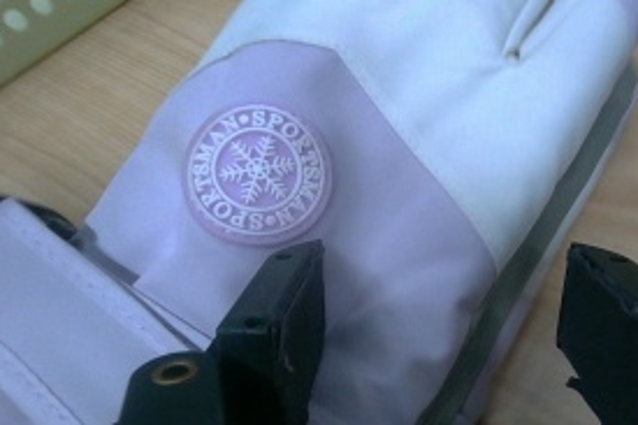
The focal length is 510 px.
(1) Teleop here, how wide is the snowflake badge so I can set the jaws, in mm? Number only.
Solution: 27
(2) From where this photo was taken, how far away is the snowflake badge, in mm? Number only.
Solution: 94
